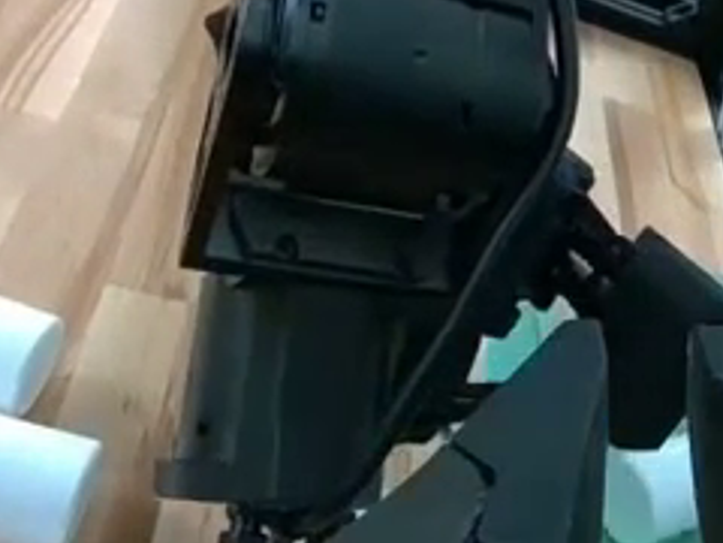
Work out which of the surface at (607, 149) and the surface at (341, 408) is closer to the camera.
The surface at (341, 408)
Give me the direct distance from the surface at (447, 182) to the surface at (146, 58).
354 mm
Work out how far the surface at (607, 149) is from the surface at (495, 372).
220 mm
